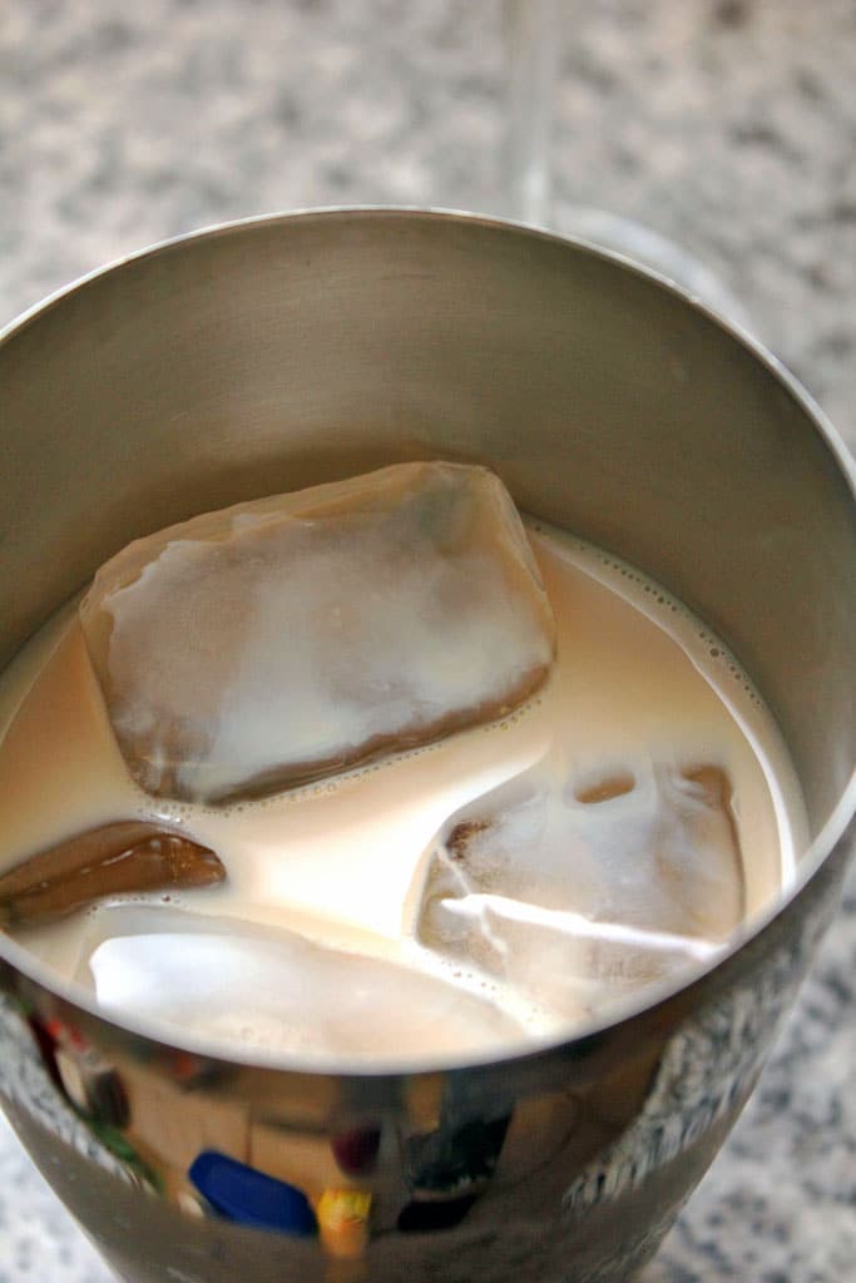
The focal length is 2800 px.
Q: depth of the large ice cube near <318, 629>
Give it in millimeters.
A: 262
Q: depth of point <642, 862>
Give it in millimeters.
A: 246
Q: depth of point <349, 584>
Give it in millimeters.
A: 266
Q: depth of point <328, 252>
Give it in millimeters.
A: 264
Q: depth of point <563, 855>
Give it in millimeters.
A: 246
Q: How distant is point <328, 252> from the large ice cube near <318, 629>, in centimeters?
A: 3.6
